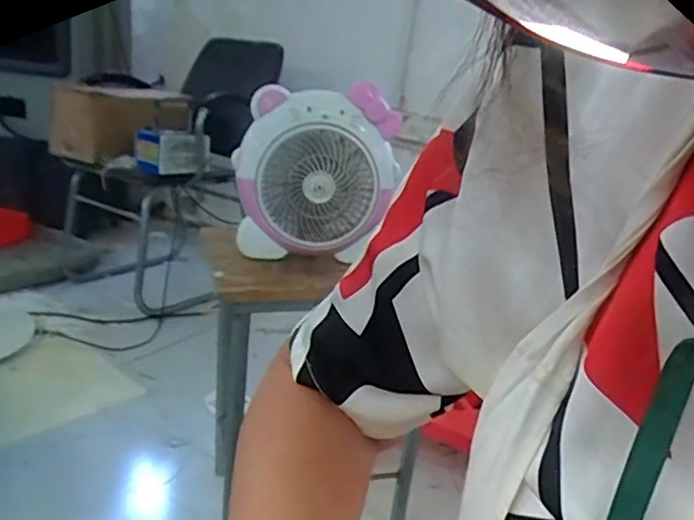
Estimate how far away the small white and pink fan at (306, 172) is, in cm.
100.2
